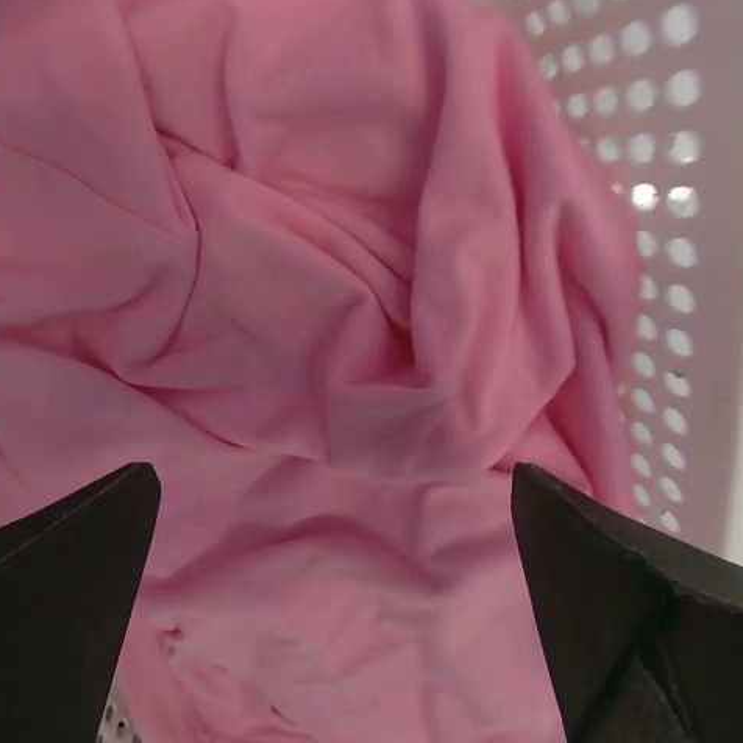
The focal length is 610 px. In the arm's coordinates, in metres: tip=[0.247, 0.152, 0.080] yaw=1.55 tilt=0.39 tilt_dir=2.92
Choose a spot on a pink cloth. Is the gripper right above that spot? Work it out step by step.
Pink cloth: pixel (287, 250)
Where the gripper would land: (327, 404)
Gap right in the image ≈ -0.010 m
Gap up in the image ≈ 0.043 m
Image right, in the arm's axes = (cos(yaw), sin(yaw)) = (cos(1.55), sin(1.55)) = (0.021, 1.000)
Image up, in the arm's axes = (-sin(yaw), cos(yaw)) = (-1.000, 0.021)
Move = gap right × image right + gap up × image up = -0.010 × (0.021, 1.000) + 0.043 × (-1.000, 0.021) = (-0.043, -0.009) m
Goal = tip + move = (0.247, 0.152) + (-0.043, -0.009) = (0.204, 0.143) m
Distance to move = √((-0.043)² + (-0.009)²) = 0.044 m
Lined up (within 0.02 m)? 0.044 ≥ 0.02, so no
